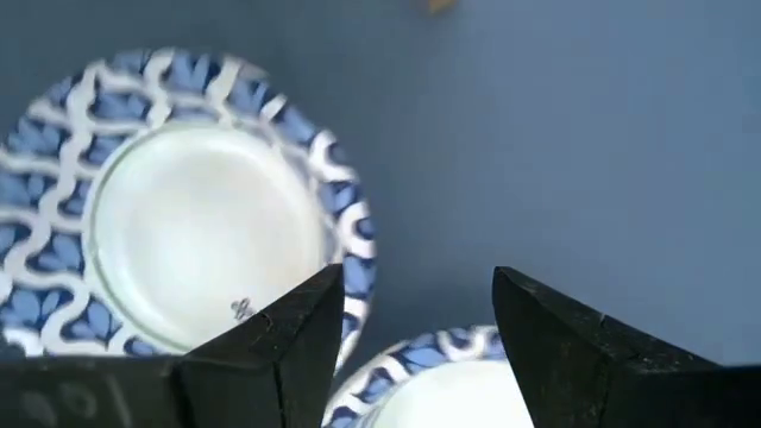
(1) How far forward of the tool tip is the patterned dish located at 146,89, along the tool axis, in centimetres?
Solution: 8.9
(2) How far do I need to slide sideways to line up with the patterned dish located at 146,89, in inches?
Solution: left 4.8
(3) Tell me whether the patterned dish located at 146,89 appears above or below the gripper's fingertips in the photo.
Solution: above
